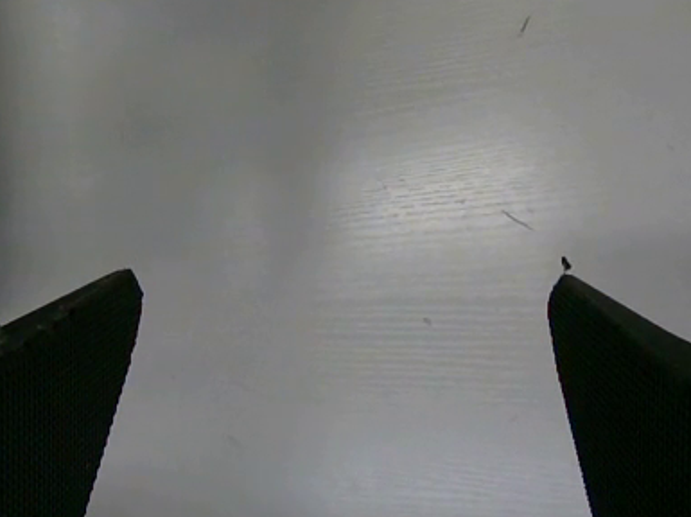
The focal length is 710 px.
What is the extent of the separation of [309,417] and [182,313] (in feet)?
0.35

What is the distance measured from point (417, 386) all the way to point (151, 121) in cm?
23.4

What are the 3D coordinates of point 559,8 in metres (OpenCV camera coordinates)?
(0.104, -0.122, 0.332)

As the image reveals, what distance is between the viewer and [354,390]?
0.40 meters

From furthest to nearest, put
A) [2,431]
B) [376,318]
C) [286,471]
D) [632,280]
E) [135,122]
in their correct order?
[135,122]
[286,471]
[376,318]
[632,280]
[2,431]

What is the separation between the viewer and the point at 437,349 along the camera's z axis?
376 millimetres

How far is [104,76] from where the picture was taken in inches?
18.17

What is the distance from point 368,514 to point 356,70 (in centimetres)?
24.6

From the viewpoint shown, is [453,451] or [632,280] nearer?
[632,280]

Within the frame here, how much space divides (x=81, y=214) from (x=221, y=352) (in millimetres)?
141

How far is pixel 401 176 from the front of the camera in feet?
1.24

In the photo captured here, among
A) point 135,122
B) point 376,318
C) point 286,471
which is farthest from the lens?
point 135,122

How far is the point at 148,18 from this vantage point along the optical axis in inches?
17.41

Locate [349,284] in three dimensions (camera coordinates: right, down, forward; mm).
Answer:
(2, 14, 396)

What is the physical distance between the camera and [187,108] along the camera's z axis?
1.425 ft

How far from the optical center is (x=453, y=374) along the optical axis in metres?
0.37

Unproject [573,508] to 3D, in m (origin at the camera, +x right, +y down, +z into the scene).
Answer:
(0.112, 0.122, 0.351)

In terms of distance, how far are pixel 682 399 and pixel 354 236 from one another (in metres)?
0.31

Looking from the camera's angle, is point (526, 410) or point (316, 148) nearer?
point (526, 410)

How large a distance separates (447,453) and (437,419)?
18 mm

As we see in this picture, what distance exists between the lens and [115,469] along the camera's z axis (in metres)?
0.48

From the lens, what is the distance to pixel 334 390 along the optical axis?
1.331ft

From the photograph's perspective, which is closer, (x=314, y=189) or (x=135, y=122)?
(x=314, y=189)
